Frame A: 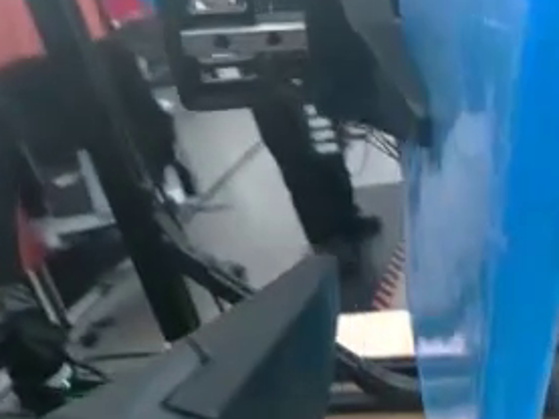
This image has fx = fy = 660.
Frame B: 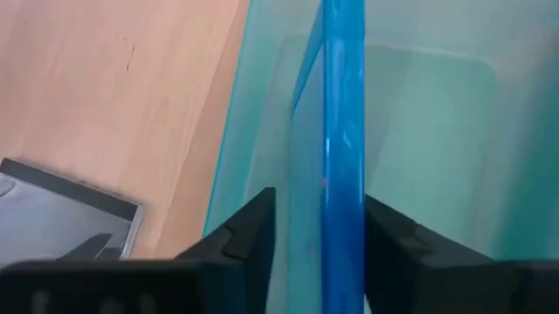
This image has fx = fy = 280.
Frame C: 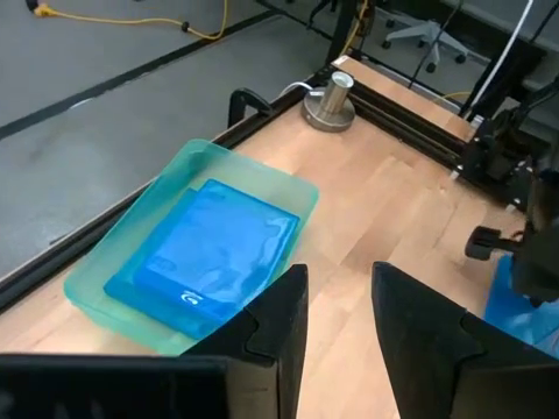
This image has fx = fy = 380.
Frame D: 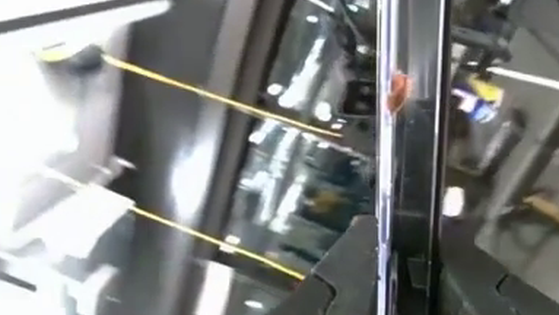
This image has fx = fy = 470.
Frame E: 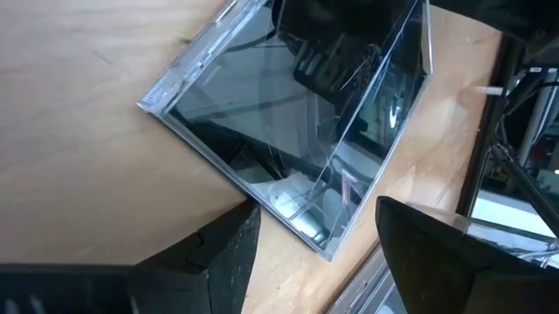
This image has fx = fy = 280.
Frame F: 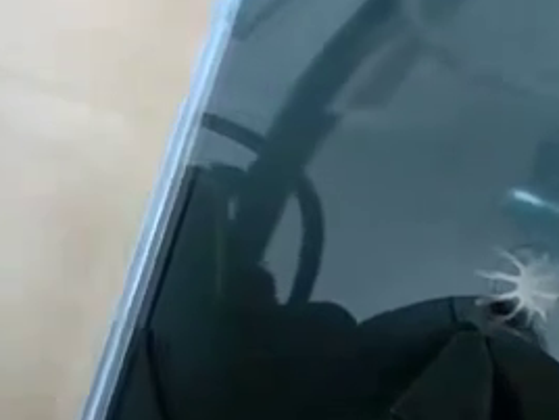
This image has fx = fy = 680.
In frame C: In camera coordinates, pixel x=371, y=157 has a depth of 66 cm.
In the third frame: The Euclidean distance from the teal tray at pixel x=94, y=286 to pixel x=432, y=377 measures 42 cm.
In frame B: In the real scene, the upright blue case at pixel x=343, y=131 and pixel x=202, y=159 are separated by 17 cm, point to point.
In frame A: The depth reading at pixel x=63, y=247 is 275 cm.
